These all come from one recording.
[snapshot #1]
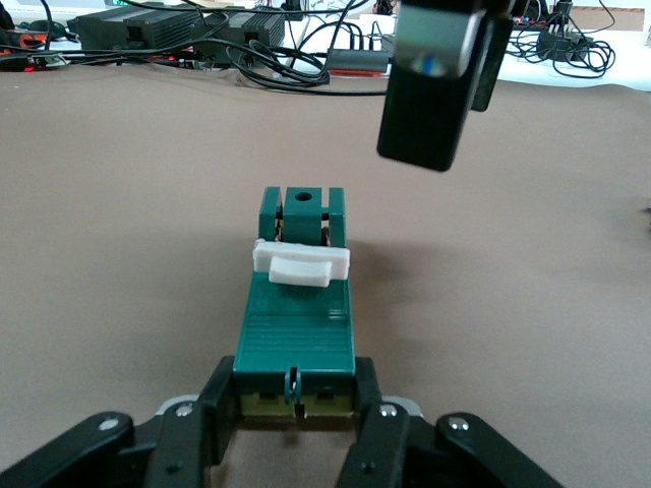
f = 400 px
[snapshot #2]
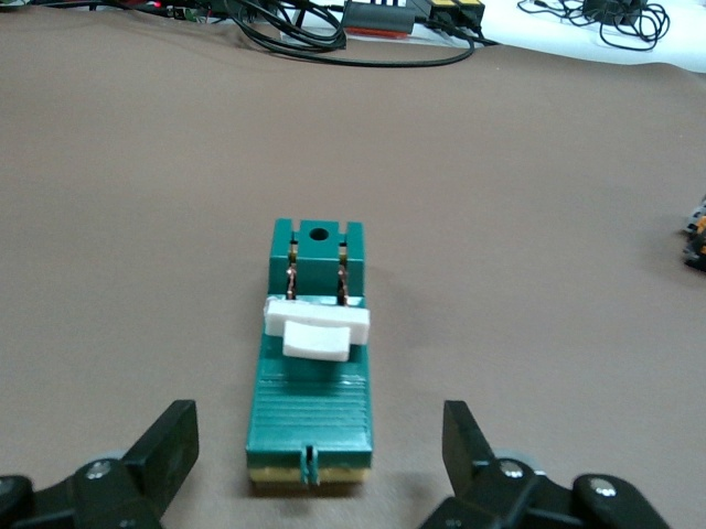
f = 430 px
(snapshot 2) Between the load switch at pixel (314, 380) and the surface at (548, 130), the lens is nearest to the load switch at pixel (314, 380).
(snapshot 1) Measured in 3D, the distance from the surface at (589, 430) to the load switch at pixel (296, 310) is 12.3 centimetres.
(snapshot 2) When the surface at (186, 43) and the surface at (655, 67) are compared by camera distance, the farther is the surface at (655, 67).
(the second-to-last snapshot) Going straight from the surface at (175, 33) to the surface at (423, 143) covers 65.5 centimetres.
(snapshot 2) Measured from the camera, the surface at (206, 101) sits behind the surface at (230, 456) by 20.9 centimetres.
